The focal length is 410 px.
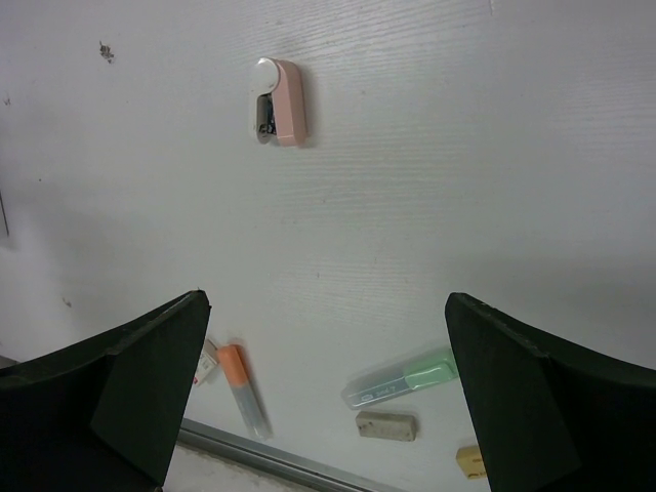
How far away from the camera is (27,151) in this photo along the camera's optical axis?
50.1 centimetres

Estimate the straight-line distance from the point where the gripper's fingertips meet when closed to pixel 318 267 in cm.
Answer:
20.7

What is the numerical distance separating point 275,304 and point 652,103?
1.042ft

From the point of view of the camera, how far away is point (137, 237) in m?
0.454

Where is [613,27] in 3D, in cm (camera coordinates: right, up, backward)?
(16.0, 12.0, -22.1)

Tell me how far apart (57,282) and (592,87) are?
25.19 inches

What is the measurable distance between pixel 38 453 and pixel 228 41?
0.335 metres

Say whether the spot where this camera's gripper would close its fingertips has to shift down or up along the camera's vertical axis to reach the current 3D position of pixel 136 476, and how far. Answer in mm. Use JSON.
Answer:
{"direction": "down", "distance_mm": 35}

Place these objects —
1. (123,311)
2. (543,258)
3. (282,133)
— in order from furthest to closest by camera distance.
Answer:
(123,311) → (282,133) → (543,258)

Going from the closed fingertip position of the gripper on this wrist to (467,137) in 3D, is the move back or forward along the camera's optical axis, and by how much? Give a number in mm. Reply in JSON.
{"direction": "forward", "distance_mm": 122}

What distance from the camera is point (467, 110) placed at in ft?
0.874

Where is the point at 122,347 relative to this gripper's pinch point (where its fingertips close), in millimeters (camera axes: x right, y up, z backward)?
(-46, -3, 59)

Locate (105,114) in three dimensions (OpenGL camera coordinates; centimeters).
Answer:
(-23.0, 13.6, -41.9)

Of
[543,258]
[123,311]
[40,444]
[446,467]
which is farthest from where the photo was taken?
[123,311]

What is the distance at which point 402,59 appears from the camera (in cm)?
27.5

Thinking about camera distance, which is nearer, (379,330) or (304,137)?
(304,137)

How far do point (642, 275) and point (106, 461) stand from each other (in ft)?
0.974

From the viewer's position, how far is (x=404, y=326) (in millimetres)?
336

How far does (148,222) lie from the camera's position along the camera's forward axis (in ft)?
1.441

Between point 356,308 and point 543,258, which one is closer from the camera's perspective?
point 543,258

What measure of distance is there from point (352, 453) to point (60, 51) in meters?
0.516

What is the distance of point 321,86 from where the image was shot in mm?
307

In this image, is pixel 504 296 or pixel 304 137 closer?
pixel 504 296

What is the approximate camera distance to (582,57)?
0.231 m

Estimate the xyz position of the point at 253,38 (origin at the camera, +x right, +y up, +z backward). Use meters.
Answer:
(-0.056, 0.164, -0.319)

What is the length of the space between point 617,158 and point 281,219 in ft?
0.810

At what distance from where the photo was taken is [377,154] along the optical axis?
30.3cm
